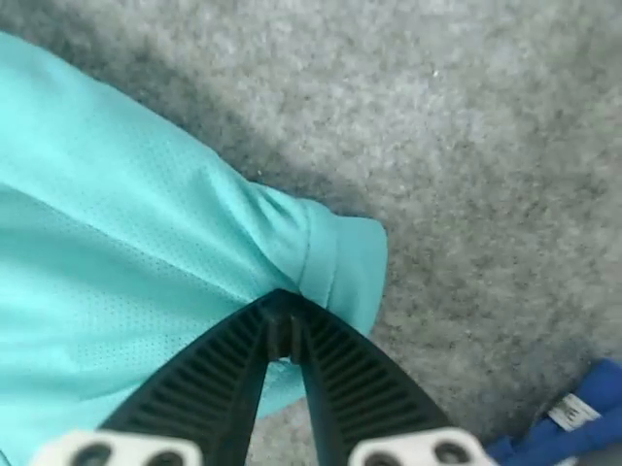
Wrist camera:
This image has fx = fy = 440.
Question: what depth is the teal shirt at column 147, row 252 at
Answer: 0.115m

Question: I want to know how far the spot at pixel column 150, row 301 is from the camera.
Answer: 0.118m

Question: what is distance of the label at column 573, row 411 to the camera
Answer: 0.134m

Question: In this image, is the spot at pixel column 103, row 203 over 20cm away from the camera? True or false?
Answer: false

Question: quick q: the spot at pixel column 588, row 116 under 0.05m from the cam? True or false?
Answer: false

